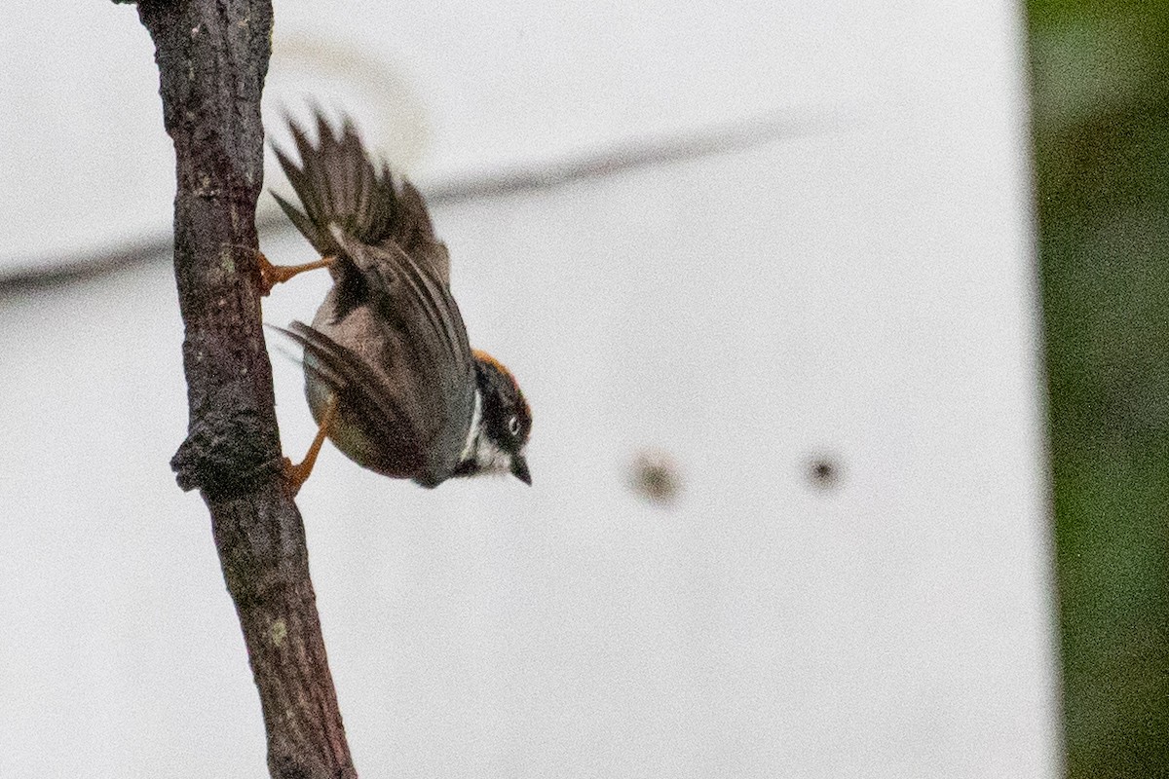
Straight-line distance, the spot at pixel <347, 21> to the knot on branch at <226, 453>: 17 cm.
Between the knot on branch and the bird, the one lying at greater depth is the bird.
Seen from the camera, the spot at pixel <563, 83> lies at a depth of 53 cm.
Looking through the camera, the spot at pixel <121, 633> is about 45 cm away.
The camera sees the spot at pixel <347, 21> at a depth of 51 cm.
The depth at the spot at pixel <49, 371> is 44 cm.
